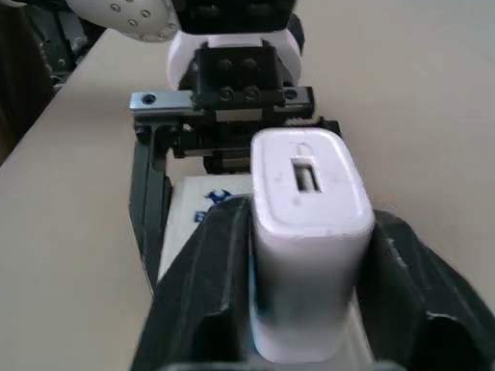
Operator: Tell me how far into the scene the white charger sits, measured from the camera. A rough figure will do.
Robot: 8 cm
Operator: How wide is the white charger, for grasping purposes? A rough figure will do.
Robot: 2 cm
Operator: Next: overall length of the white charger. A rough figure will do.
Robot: 6 cm
